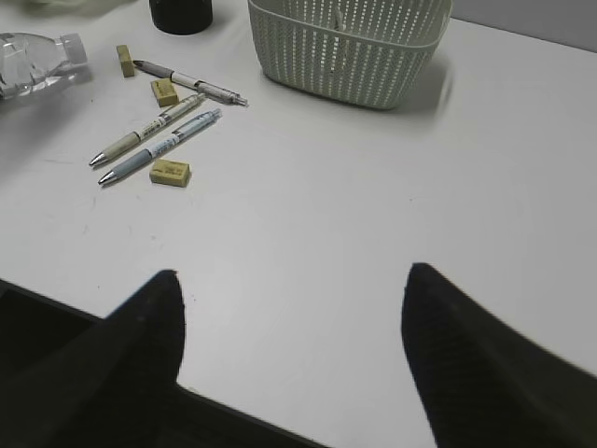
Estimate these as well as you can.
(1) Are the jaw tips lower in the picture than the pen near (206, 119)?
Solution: Yes.
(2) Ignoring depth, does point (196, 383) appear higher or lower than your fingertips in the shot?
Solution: Point (196, 383) is lower in the shot.
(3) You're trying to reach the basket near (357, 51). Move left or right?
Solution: Right!
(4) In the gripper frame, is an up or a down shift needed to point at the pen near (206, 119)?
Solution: Go down.
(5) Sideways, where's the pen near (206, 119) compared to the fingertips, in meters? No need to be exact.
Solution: For the pen near (206, 119): 0.09m to the left.
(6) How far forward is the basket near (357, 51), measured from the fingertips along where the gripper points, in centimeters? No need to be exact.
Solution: About 37cm along the axis.
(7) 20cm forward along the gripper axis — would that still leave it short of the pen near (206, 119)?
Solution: Yes
